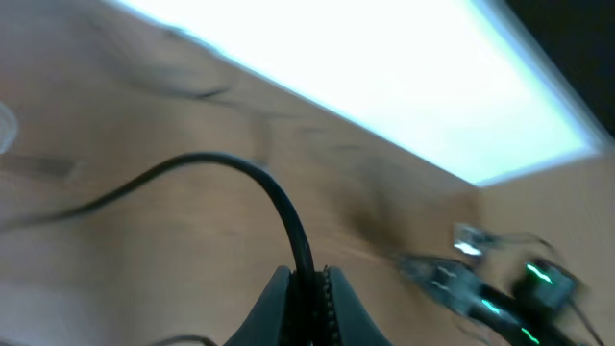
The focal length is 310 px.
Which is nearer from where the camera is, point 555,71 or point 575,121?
point 555,71

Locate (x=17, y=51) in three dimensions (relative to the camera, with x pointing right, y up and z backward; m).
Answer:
(-0.387, 0.161, -0.410)

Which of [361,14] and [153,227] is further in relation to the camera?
[361,14]

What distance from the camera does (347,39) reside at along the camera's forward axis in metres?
0.581

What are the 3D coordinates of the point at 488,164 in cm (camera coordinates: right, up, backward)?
(57.6, 2.7, -100.2)

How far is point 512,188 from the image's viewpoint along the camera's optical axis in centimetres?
105.6

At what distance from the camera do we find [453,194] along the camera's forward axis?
1.022m

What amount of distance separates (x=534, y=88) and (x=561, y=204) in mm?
456

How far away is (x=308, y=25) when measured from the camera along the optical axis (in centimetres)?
55.5

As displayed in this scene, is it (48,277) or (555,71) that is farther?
(555,71)

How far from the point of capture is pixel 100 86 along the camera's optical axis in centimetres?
45.9

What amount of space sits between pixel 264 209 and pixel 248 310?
17.1 centimetres

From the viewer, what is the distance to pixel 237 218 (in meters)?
0.530

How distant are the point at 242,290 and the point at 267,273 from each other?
53mm

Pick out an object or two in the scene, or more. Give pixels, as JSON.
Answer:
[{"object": "curving black cable", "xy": [274, 192]}]

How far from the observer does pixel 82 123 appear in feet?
1.409

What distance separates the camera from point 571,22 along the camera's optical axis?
53.8cm

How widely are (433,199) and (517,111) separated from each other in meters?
0.322
